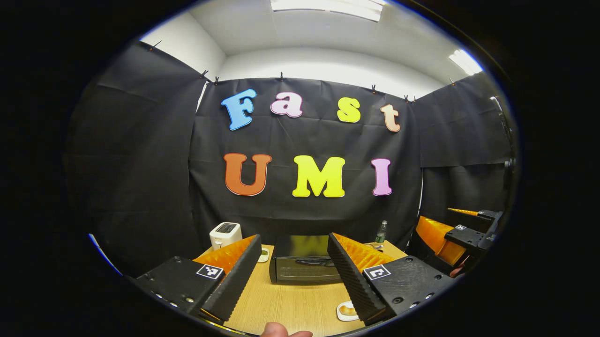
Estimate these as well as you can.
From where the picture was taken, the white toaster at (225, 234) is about 60.9 centimeters away.
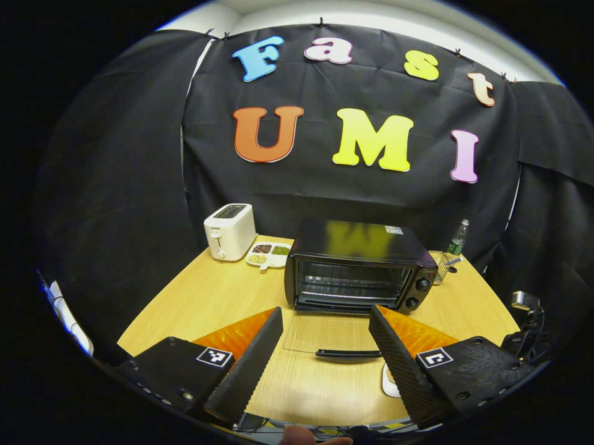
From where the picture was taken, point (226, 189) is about 89.0 centimeters away.
